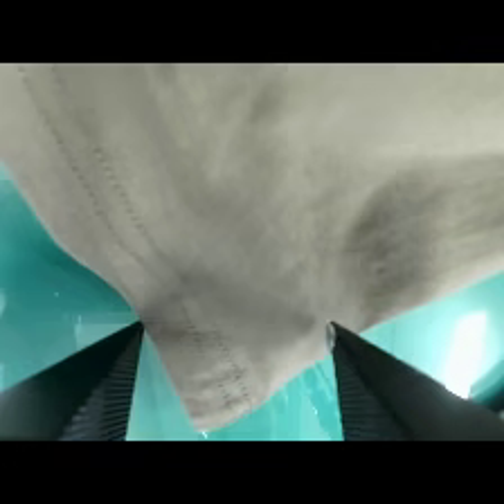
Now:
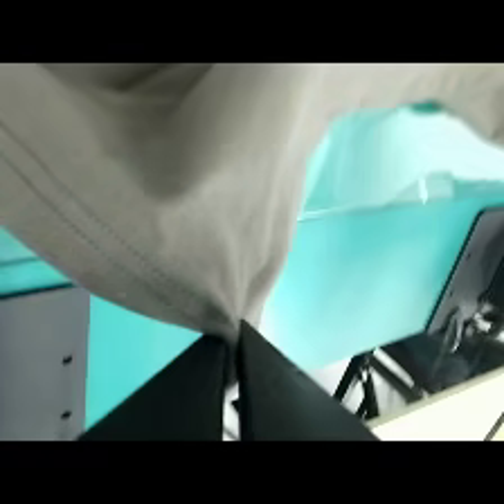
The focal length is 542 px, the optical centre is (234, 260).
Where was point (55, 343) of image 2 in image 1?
out of view
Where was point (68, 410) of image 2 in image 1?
out of view
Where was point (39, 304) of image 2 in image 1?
out of view
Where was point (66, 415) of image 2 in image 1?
out of view
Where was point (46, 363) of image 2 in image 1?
out of view
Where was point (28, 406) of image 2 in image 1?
out of view
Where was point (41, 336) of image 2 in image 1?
out of view
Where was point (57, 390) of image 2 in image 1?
out of view
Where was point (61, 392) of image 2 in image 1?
out of view
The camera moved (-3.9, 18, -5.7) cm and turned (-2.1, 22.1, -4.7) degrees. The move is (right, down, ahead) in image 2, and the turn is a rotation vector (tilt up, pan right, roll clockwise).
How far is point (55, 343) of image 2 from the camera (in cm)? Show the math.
Match in image 1: out of view, so can't triangulate
Depth: about 30.6 cm
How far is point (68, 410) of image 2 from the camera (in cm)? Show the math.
Match in image 1: out of view, so can't triangulate
Depth: about 33.8 cm
